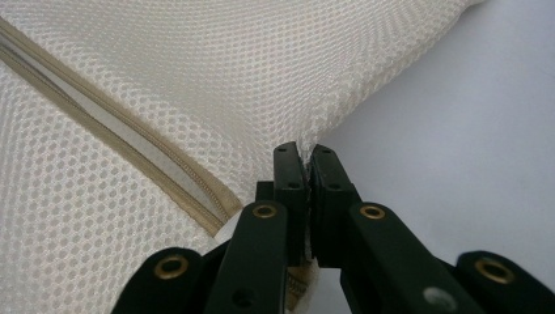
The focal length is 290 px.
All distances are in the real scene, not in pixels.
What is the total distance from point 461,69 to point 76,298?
8.56 inches

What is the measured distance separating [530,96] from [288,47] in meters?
0.141

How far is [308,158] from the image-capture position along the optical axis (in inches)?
3.85

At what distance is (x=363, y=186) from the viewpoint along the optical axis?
0.463 ft

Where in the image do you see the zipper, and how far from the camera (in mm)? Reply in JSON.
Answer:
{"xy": [131, 140], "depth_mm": 117}

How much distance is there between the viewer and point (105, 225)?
0.100 meters

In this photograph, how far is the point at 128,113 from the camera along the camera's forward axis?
0.386 ft

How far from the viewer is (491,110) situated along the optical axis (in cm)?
15.8

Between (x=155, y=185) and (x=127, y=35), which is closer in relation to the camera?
(x=155, y=185)

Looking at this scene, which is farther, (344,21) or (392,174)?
(344,21)

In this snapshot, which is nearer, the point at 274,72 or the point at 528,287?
the point at 528,287

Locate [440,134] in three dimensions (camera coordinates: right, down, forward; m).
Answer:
(0.088, -0.012, 0.153)

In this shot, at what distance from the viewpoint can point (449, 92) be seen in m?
0.165

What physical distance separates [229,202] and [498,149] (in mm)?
142

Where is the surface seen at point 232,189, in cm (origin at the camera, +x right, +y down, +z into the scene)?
(-1.6, 1.1, 10.0)

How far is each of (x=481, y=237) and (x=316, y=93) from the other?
0.100 meters

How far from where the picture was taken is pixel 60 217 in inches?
3.98

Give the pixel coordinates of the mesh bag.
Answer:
[229,64]

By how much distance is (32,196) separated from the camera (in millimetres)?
105
